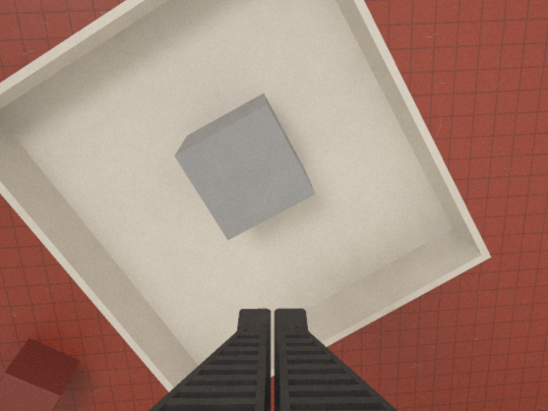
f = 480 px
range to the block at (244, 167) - 270 mm
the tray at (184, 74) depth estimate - 308 mm
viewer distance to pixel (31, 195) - 299 mm
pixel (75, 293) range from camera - 358 mm
